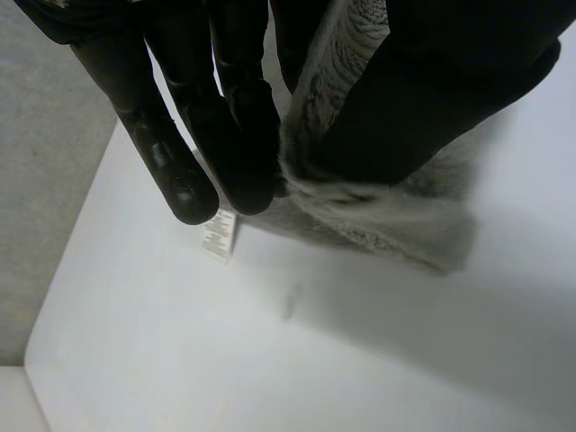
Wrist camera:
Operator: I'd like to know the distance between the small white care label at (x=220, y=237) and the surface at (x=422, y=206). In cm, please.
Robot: roughly 19.3 cm
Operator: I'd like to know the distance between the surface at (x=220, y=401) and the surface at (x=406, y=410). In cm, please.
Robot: roughly 14.3 cm
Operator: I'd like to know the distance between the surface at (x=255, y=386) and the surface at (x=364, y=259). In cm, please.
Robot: roughly 11.6 cm
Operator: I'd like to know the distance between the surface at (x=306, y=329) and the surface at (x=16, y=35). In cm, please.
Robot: roughly 67.4 cm
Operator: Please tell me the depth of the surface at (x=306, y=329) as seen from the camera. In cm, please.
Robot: roughly 22.8 cm
